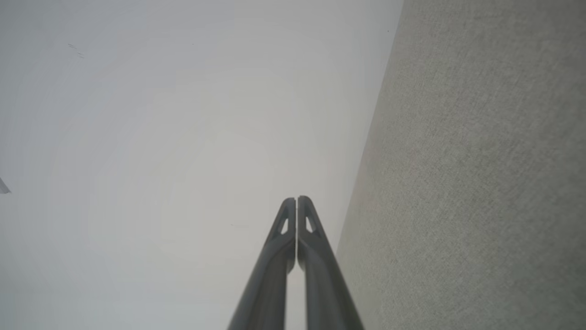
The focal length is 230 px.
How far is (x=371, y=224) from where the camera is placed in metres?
0.348

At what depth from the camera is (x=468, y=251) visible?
0.533ft

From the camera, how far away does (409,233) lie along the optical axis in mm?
239

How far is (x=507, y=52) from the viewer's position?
0.137m

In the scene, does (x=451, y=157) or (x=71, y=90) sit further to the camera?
(x=71, y=90)

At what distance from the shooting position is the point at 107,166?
50.4cm

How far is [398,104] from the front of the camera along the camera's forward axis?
0.931 feet

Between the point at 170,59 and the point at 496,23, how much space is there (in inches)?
19.06

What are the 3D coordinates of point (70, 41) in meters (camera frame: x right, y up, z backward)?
(-0.421, 0.234, -0.406)

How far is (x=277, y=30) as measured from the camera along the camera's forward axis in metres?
0.422

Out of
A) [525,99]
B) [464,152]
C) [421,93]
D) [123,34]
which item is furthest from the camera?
[123,34]

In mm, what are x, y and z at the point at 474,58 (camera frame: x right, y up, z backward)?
(137, 79, -165)

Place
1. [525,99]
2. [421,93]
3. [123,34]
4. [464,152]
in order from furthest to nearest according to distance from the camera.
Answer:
[123,34], [421,93], [464,152], [525,99]

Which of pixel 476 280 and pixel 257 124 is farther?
pixel 257 124

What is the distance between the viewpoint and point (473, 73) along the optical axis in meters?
0.165

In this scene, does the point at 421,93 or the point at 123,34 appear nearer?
the point at 421,93

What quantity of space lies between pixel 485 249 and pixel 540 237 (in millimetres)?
38

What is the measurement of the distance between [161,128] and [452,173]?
1.677ft

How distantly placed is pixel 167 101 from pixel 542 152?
53.2cm

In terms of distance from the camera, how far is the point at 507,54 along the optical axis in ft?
0.451

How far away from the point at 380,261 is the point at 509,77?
9.89 inches

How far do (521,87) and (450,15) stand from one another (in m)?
0.110

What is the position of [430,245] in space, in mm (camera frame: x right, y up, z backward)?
(125, -74, -203)
